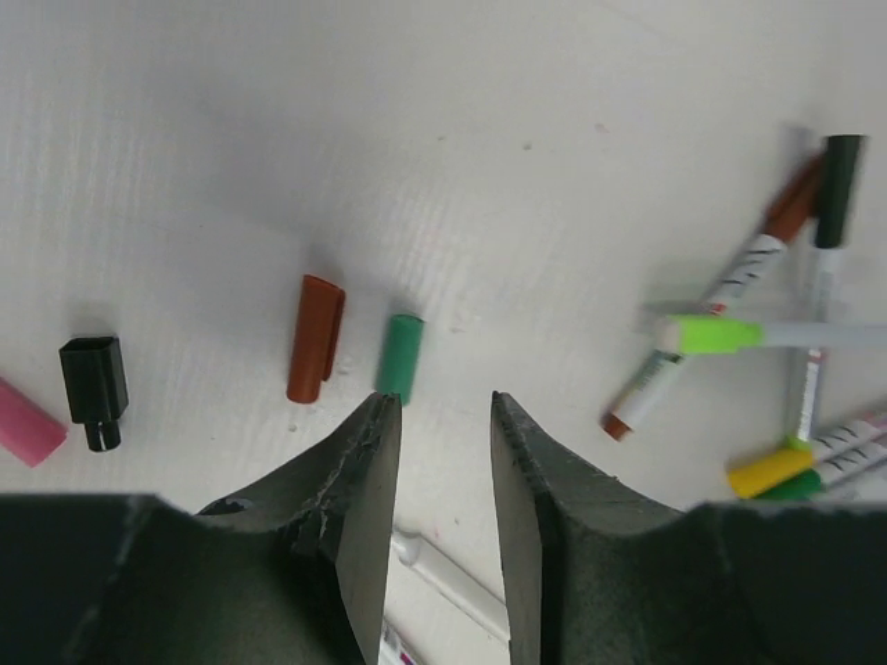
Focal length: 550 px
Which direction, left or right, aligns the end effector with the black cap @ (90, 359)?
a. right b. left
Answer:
b. left
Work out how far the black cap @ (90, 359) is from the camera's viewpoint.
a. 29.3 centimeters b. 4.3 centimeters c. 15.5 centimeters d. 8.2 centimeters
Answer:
c. 15.5 centimeters
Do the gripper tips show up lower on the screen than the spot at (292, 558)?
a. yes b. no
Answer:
b. no
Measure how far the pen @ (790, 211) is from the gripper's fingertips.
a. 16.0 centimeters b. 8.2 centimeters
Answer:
a. 16.0 centimeters
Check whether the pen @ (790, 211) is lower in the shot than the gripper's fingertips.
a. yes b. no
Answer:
b. no
